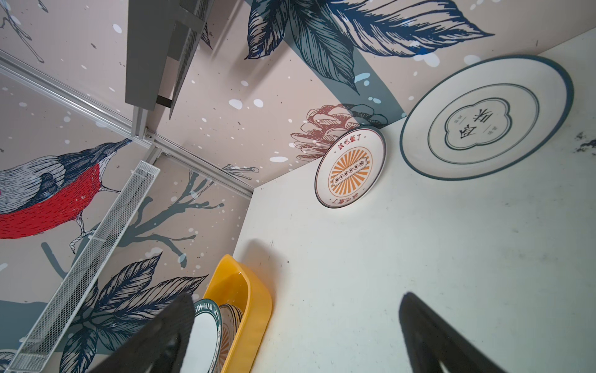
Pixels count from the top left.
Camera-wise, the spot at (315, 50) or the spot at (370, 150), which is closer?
the spot at (315, 50)
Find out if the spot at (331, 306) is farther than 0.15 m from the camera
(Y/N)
Y
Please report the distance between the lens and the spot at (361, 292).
around 0.313 m
